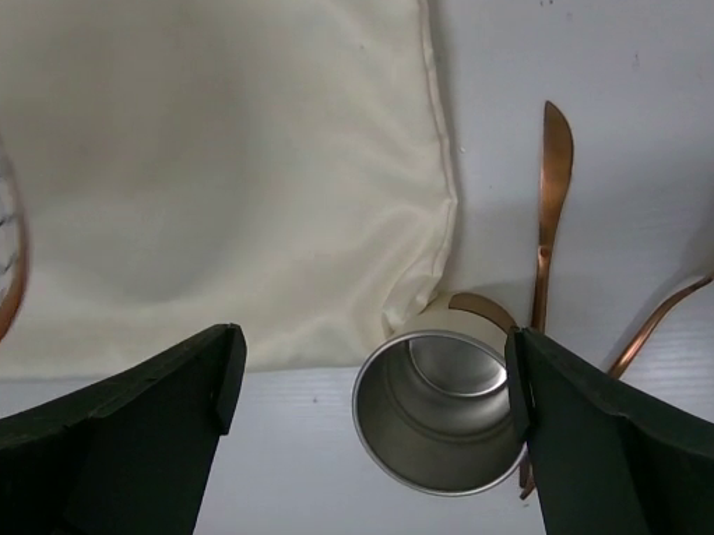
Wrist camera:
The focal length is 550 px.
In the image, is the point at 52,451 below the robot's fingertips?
Yes.
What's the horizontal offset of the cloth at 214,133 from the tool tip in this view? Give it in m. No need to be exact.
From here, 0.10 meters to the left.
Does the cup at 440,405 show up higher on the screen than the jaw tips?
No.
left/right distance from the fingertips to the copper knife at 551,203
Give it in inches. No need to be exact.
I'd say 3 inches to the right.
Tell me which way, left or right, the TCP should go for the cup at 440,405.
Right, no doubt.
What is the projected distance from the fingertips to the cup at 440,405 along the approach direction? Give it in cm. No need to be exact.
5 centimeters along the approach axis.
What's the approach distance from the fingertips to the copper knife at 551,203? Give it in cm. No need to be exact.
About 12 centimeters, forward only.
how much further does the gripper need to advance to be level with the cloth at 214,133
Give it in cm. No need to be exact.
Around 18 centimeters to go.
